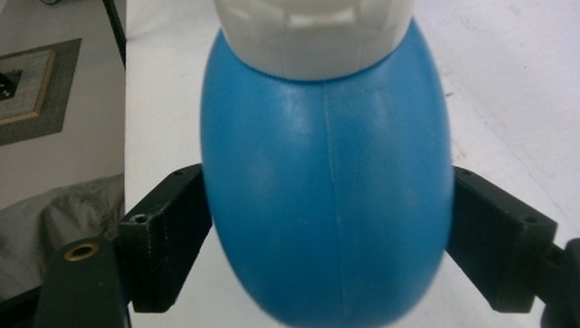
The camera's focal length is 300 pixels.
### How far does the spot at pixel (84,125) lie from the point of view of this shot?
46.3 in

### Say whether the spot at pixel (238,174) is located less than 1.4 in from the camera that shot this. Yes or no?
no

### The spot at pixel (365,201) is how far from the camera?
2.6 in

